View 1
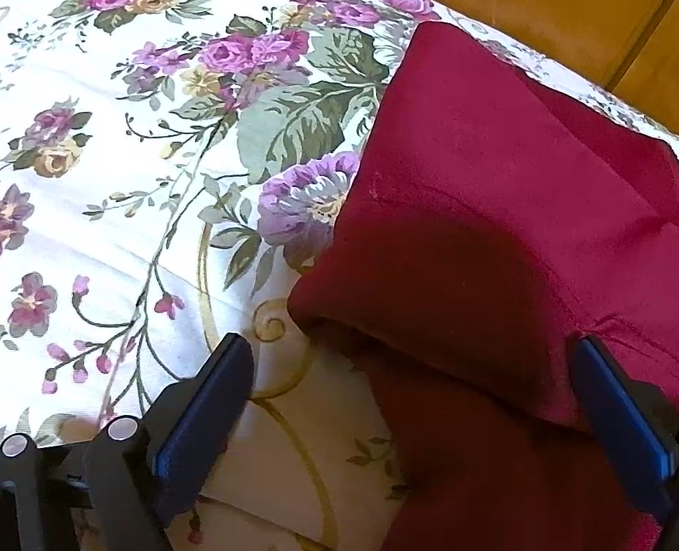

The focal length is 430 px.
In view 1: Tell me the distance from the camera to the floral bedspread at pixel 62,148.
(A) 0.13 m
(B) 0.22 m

(A)

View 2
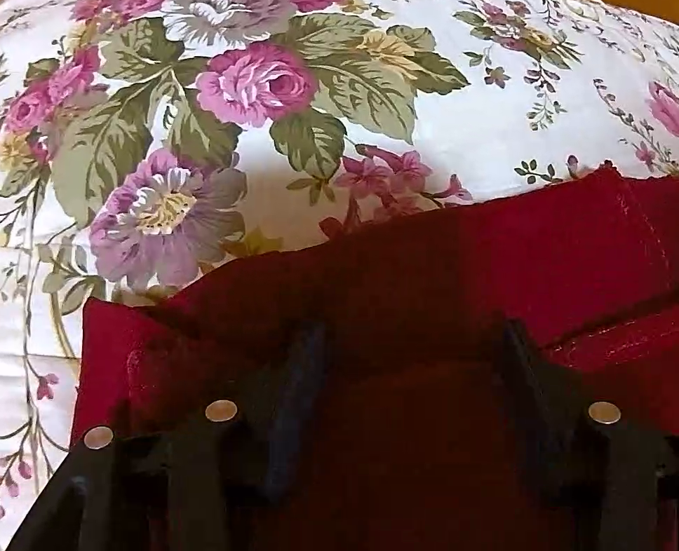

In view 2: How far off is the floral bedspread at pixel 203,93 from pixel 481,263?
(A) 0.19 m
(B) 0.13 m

(B)

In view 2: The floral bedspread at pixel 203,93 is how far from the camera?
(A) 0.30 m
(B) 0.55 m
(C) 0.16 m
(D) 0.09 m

(C)

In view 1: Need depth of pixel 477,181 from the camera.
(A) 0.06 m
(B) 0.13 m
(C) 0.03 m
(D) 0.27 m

(B)

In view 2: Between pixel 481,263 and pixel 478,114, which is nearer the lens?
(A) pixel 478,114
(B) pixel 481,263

(B)

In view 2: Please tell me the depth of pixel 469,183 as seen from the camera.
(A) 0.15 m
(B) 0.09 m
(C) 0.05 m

(A)

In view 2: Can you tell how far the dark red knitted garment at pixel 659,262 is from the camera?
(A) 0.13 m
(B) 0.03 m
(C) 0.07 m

(A)

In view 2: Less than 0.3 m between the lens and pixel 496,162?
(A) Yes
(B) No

(A)

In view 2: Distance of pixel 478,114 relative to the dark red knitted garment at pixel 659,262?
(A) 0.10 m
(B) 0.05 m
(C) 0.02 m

(A)

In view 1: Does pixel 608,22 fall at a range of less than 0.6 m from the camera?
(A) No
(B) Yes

(B)

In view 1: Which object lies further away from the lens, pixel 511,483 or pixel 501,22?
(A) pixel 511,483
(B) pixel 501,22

(B)

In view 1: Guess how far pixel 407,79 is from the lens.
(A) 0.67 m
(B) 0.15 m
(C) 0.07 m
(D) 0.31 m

(B)

